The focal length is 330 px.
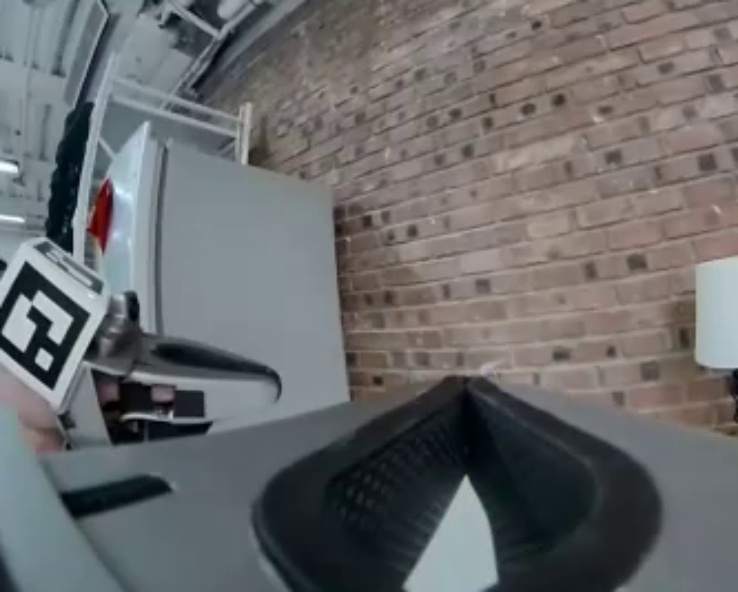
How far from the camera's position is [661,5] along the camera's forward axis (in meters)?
0.386

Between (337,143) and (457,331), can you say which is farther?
(337,143)

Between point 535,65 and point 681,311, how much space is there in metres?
0.691

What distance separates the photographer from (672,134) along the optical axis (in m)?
0.451

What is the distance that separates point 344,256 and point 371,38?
788 mm

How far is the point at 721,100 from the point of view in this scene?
0.361 m

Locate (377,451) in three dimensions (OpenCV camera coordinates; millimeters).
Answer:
(1, 35, 77)

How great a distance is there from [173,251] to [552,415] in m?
0.748

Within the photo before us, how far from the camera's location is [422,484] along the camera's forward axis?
0.314 feet

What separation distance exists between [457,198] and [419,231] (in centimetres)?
14.4

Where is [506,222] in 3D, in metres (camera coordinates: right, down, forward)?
(0.324, -0.168, 0.735)

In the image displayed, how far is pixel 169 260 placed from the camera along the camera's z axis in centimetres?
66.5

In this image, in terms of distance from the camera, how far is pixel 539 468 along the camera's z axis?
7.3cm

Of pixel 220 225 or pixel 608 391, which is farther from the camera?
pixel 220 225

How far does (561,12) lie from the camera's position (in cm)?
55.5

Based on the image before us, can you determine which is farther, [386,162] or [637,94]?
[386,162]

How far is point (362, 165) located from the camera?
3.388 ft

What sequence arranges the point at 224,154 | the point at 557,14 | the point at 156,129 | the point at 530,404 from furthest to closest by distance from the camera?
the point at 224,154 > the point at 156,129 > the point at 557,14 > the point at 530,404

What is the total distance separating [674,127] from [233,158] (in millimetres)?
1597

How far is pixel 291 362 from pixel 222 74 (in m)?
1.909

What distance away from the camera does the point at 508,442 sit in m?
0.087

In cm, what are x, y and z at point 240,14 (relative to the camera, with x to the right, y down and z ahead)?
(-72.5, -129.9, 129.2)

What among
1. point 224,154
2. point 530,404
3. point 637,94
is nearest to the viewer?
point 530,404
